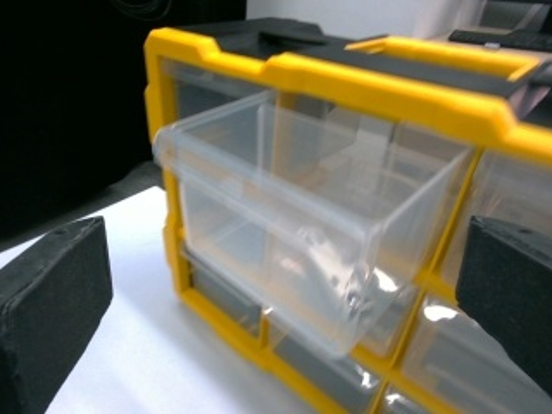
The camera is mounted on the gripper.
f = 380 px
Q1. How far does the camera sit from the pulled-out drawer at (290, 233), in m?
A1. 0.141 m

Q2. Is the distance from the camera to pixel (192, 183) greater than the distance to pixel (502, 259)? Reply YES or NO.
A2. YES

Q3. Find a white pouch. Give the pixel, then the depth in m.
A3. not found

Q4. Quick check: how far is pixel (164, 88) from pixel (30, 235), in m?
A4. 1.388 m

